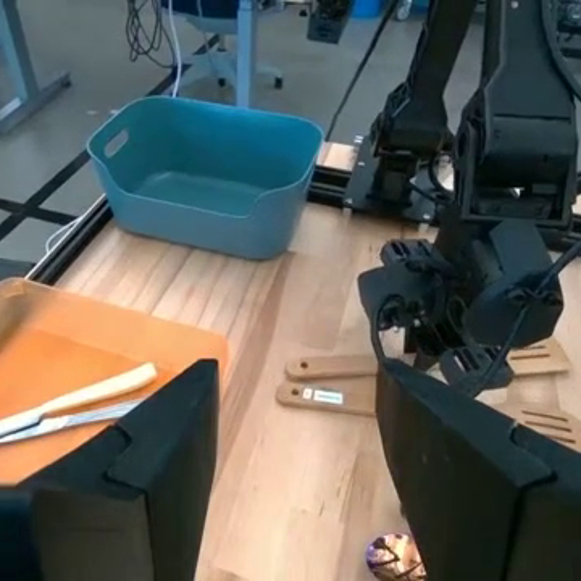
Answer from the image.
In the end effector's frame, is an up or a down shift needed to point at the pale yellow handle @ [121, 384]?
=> You'd move down.
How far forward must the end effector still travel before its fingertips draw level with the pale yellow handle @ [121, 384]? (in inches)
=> 13.8 in from the fingertips.
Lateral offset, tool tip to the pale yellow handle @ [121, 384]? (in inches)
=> Maybe 5.5 in to the left.
